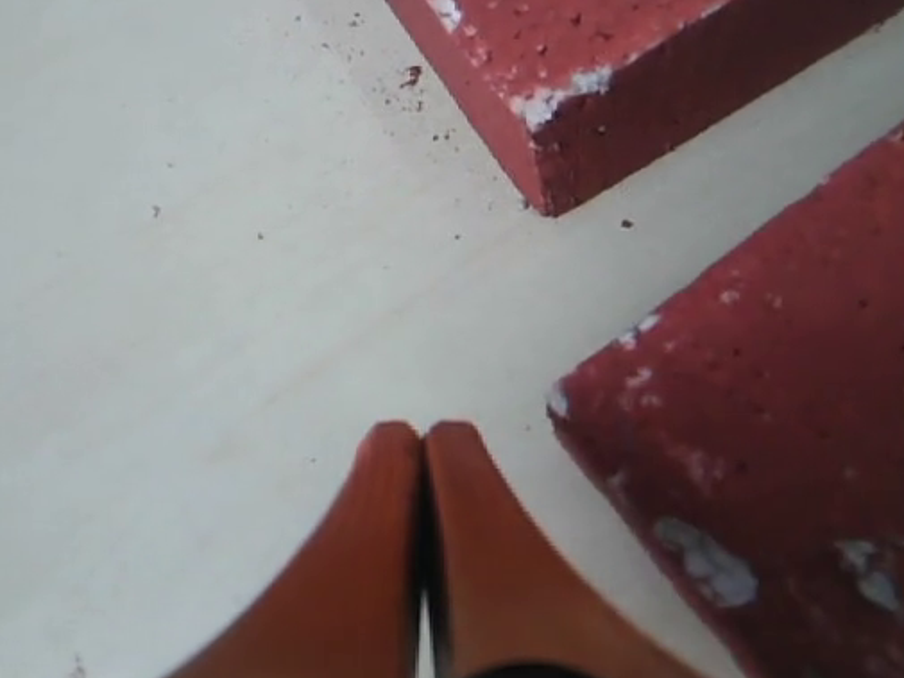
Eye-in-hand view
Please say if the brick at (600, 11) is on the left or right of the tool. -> right
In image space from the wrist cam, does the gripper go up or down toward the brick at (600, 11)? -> up
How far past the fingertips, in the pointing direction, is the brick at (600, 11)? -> 5.8 cm
